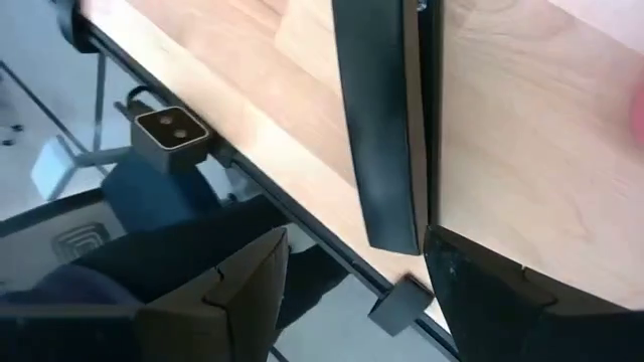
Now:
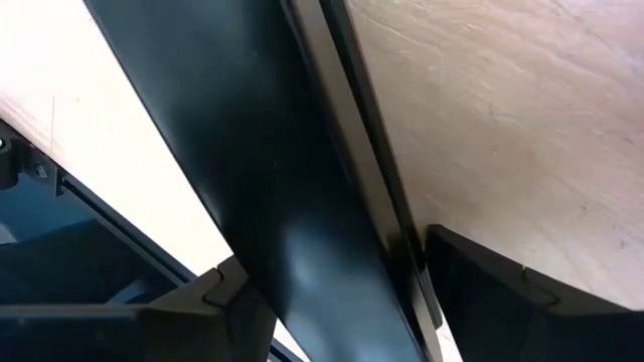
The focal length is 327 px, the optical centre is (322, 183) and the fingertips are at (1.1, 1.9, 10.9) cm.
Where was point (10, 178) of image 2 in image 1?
[203, 156]
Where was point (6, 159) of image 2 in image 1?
[205, 144]
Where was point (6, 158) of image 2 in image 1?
[205, 143]
